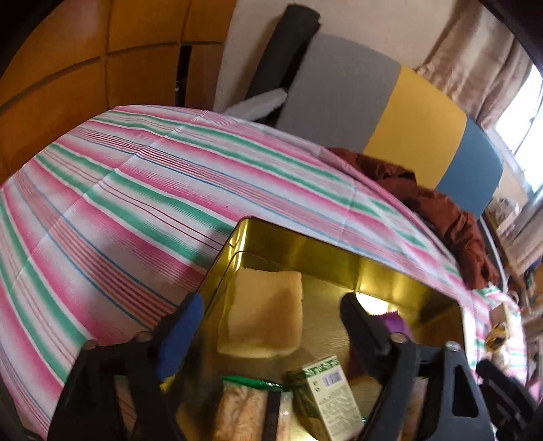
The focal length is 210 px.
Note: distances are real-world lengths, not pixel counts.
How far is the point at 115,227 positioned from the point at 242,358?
18.6 cm

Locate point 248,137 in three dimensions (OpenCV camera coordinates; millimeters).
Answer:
(-40, -184, 351)

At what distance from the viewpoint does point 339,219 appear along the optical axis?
270mm

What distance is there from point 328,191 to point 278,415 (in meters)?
0.29

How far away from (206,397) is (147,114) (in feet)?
1.69

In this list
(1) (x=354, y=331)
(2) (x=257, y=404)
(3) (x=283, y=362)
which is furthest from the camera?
(3) (x=283, y=362)

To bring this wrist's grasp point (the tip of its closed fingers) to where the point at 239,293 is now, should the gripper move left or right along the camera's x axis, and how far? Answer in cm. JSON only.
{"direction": "left", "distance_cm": 2.1}

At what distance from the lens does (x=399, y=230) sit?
0.965 feet

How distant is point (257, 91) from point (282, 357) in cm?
100.5

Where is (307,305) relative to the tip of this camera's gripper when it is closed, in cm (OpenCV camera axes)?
(3.5, 2.9, 5.5)

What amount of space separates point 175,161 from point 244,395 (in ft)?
0.96

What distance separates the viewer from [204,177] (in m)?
0.26

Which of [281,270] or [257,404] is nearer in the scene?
[257,404]

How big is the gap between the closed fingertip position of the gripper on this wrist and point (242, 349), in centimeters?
4.8

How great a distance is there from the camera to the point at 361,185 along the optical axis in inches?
13.29

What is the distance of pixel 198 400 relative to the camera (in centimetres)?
11.5

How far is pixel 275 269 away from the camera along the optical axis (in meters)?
0.20

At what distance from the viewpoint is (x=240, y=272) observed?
15.4cm

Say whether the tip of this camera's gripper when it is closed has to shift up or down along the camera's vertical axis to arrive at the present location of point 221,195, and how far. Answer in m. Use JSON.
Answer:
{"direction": "up", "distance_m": 0.086}

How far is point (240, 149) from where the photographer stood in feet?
1.04

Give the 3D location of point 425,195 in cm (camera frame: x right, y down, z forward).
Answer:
(33.3, -9.0, 34.9)

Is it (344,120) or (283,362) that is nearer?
(283,362)

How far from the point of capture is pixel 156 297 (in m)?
0.16

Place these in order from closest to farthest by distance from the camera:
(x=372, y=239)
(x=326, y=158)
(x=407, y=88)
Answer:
(x=372, y=239) < (x=326, y=158) < (x=407, y=88)

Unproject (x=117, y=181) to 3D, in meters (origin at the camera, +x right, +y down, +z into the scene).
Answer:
(-0.207, -0.075, 0.220)

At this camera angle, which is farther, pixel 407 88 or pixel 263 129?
pixel 407 88

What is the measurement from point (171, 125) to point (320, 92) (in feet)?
2.04
